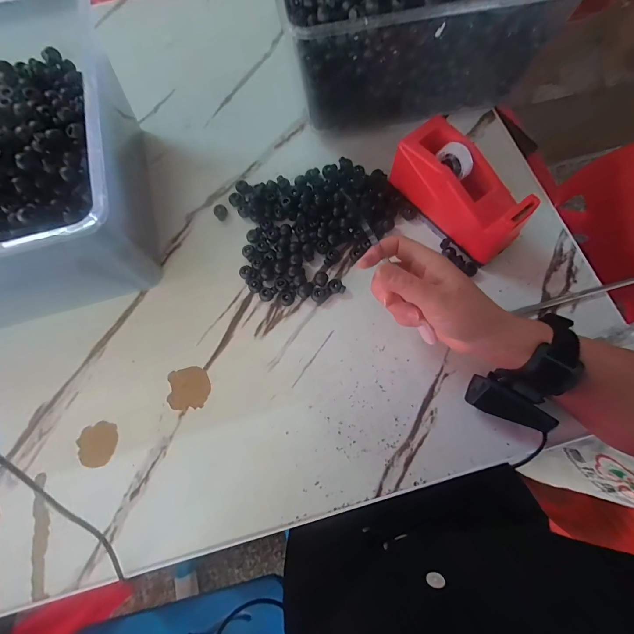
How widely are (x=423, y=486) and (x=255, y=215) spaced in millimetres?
334

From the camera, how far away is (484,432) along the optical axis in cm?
31.4

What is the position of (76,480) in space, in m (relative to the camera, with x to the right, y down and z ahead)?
(-0.228, 0.155, 0.312)

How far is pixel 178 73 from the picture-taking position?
48.4 cm

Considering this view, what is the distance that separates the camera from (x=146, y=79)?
47.9 cm

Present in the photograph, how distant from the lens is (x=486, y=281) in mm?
364

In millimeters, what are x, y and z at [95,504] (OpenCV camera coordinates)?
(-206, 174, 307)

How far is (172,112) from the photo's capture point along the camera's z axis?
0.452 meters

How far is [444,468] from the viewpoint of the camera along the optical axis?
12.08 inches

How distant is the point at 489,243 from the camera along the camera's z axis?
33.2cm

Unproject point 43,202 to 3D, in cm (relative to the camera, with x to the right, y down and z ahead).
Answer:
(-23.8, -9.9, 28.6)

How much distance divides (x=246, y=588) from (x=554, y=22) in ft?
2.731

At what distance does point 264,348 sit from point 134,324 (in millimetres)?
149

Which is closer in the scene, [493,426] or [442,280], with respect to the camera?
[442,280]

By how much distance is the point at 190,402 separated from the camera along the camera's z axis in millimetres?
335

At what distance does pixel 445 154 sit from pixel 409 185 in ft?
0.155

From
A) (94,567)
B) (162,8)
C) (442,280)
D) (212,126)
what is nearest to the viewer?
(442,280)

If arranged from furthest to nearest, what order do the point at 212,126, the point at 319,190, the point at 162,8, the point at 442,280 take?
the point at 162,8
the point at 212,126
the point at 319,190
the point at 442,280

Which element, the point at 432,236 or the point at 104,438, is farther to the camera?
the point at 432,236

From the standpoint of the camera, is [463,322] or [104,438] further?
[104,438]

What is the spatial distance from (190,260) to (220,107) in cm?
23.5

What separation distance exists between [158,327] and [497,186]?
1.278 ft

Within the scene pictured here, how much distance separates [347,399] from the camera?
33.0 cm
